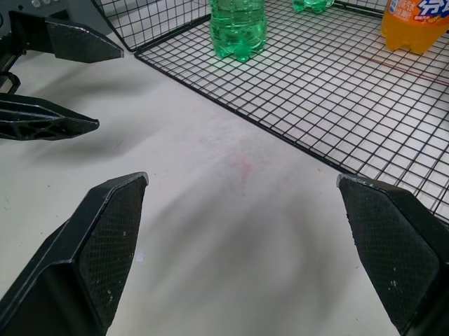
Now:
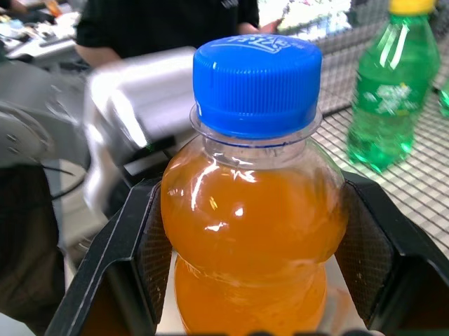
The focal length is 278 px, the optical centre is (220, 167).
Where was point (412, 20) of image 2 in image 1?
out of view
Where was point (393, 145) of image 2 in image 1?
[251, 32]
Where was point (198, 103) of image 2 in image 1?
out of view
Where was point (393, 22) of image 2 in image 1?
out of view
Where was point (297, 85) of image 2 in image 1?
out of view
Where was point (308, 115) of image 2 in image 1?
out of view
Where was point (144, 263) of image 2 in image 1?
on the gripper
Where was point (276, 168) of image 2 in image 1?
out of view
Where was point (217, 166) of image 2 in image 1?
out of view
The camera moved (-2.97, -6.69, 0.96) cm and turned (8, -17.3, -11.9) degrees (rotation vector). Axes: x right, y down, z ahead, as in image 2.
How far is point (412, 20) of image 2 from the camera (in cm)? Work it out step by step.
In image 1: out of view, so can't triangulate
Estimated depth ≈ 21.9 cm
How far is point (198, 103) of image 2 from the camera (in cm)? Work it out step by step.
In image 1: out of view, so can't triangulate
Estimated depth ≈ 6.5 cm
